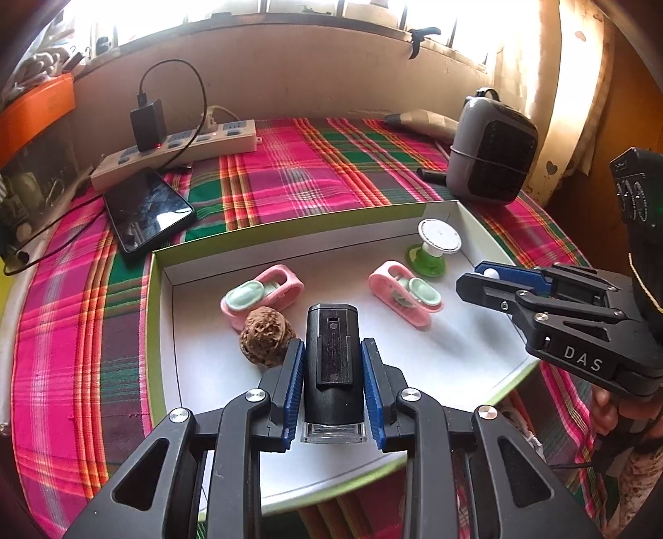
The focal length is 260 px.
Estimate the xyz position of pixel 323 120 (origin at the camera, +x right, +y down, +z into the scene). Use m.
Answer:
(-0.016, -0.300, 0.407)

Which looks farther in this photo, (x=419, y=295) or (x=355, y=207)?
(x=355, y=207)

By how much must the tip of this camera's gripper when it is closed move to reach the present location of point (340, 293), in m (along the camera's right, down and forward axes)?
(0.006, -0.027, 0.039)

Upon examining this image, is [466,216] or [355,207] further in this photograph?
[355,207]

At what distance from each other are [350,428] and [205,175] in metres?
0.28

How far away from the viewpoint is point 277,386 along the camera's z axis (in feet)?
0.28

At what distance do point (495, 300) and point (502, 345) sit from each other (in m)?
0.06

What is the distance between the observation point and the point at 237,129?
28.4 centimetres

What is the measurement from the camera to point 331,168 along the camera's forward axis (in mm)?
282

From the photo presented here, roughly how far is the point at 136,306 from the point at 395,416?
17.9cm

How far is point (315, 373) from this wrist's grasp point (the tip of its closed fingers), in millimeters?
29

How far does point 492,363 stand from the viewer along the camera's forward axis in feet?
0.48

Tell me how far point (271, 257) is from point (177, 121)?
0.40 metres

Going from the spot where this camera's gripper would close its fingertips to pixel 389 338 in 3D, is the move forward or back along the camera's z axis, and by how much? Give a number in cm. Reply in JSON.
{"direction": "forward", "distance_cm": 2.3}

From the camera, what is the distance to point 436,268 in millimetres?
189

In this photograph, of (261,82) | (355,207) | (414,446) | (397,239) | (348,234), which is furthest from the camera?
(261,82)

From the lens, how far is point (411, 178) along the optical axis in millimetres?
290

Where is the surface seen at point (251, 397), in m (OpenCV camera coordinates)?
(-0.027, 0.039, 0.076)

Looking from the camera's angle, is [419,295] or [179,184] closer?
[419,295]

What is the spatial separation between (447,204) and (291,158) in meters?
0.20

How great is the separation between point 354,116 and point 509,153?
33.4 centimetres

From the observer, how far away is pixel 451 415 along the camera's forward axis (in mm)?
70

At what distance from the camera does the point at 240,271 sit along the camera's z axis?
0.17m

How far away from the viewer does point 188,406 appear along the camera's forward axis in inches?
4.39

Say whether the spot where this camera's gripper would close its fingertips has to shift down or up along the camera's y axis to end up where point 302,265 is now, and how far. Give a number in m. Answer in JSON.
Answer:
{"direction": "up", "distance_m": 0.046}

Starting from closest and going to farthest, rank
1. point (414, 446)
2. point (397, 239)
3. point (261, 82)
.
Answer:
point (414, 446)
point (397, 239)
point (261, 82)

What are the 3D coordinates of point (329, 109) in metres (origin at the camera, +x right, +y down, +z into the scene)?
(-0.005, -0.344, 0.429)
